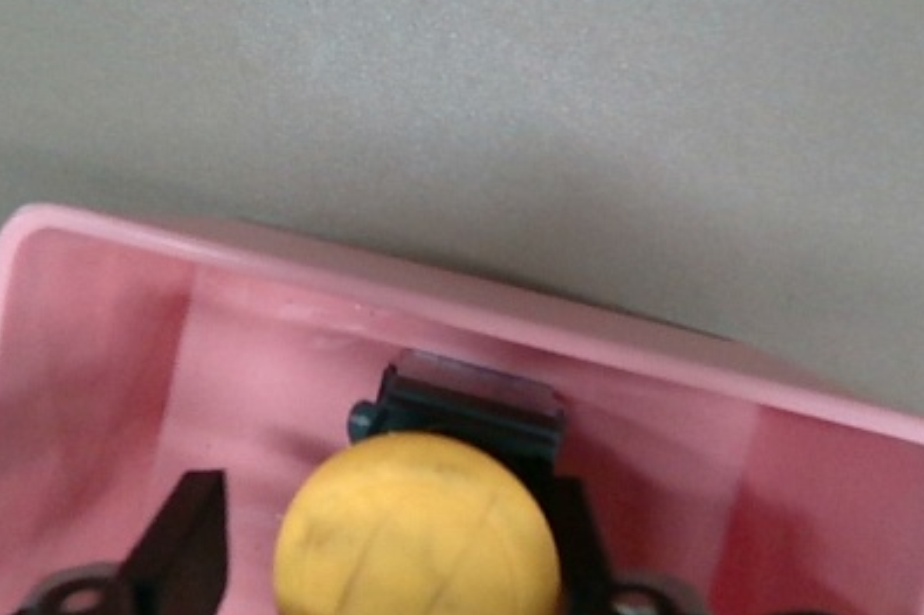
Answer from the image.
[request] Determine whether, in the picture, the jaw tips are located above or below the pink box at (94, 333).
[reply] Below.
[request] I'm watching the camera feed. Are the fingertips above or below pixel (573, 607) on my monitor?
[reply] Above.
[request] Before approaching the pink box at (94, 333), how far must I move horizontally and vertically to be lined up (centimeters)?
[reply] 5.2 centimeters to the left / 3.6 centimeters up.
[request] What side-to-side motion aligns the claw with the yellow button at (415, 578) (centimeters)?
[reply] 0.6 centimeters to the right.
